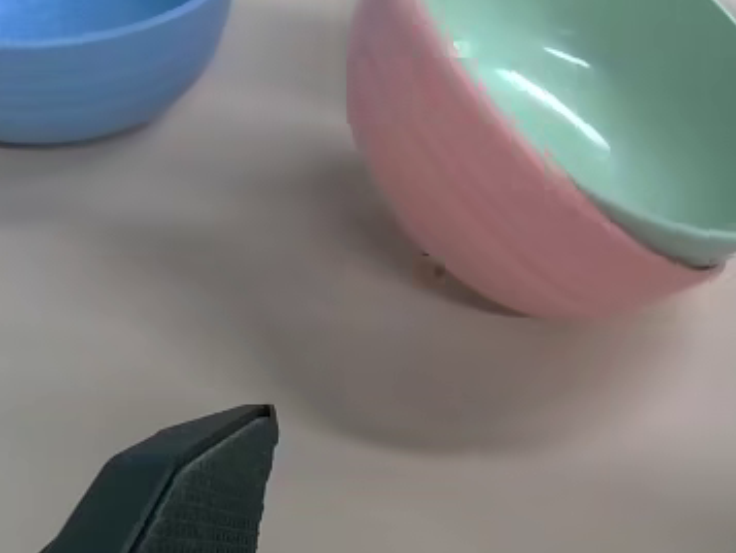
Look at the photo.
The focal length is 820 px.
depth to pixel (617,265): 8in.
depth to the pink bowl at (481,211): 8in.
depth to pixel (508,349): 9in.
depth to pixel (584,242): 7in.
depth to pixel (673,329): 10in.
depth to pixel (357,403): 9in.
